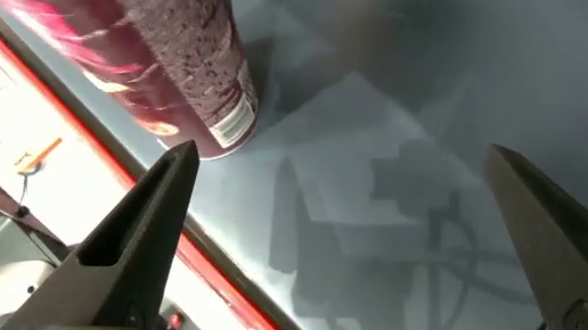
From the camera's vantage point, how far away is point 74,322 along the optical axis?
2.59 inches

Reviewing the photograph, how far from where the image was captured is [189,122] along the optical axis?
172 mm

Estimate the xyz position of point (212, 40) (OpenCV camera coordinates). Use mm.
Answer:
(-30, -46, 139)

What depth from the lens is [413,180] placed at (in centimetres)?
22.9

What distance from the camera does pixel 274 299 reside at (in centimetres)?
21.3

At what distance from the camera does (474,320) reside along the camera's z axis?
207 millimetres

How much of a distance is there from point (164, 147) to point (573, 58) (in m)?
0.285

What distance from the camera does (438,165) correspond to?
0.232m

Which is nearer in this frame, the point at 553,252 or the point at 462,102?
the point at 553,252

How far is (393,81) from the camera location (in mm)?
247

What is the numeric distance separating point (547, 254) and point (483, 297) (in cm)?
14.6

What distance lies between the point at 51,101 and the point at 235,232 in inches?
5.42

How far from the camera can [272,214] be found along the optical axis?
8.84 inches

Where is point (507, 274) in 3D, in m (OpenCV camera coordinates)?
(0.127, 0.065, 0.213)

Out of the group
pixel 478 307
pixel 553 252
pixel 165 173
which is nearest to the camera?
pixel 553 252

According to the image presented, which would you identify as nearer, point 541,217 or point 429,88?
point 541,217

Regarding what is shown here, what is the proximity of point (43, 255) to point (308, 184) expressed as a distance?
0.910 feet

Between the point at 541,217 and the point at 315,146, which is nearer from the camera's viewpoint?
the point at 541,217

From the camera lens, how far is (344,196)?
227 mm

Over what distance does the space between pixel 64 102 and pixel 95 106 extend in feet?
0.065

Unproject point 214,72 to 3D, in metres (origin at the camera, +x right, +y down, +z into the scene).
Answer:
(-0.032, -0.038, 0.153)

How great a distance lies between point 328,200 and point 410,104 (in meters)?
0.085

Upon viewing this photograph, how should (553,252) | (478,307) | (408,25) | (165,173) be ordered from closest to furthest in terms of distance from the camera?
(553,252) → (165,173) → (478,307) → (408,25)
